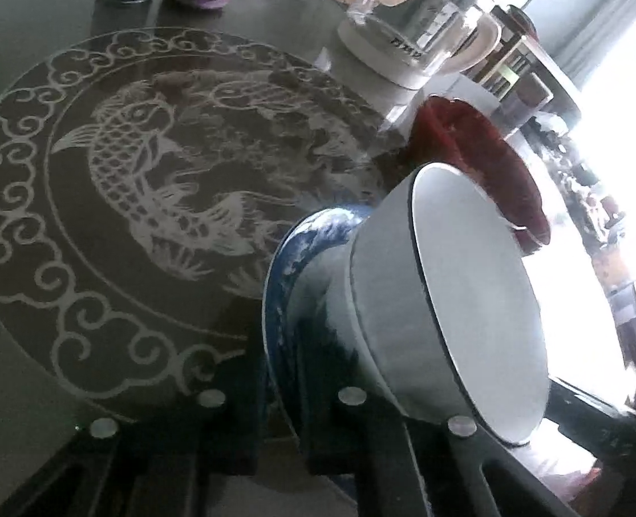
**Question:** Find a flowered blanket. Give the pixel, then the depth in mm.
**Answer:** Flowered blanket not found.

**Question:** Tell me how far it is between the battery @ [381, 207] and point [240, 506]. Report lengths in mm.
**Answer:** No battery in this image.

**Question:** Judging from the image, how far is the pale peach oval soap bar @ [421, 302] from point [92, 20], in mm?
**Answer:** Not visible.

**Question:** Can you see a blue-patterned plate?
**Answer:** Yes.

